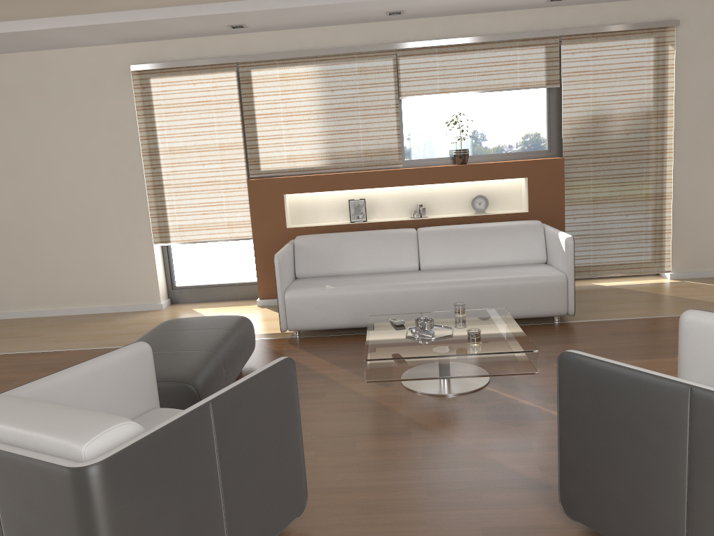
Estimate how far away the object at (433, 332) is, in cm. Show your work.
Opposite edges: (406, 334), (453, 330)
Actual size ≈ 27.8 cm
Size in the image = sqrt((453 - 406)^2 + (334 - 330)^2) = 47 px
Focal length ≈ 620 px
Distance from the camera = focal length * actual size / size in the image = 620 * 27.8 / 47 = 366.7 cm
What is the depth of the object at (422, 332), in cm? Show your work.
Opposite edges: (408, 329), (434, 333)
Actual size ≈ 15.1 cm
Size in the image = sqrt((434 - 408)^2 + (333 - 329)^2) = 26 px
Distance from the camera = focal length * actual size / size in the image = 620 * 15.1 / 26 = 360.1 cm
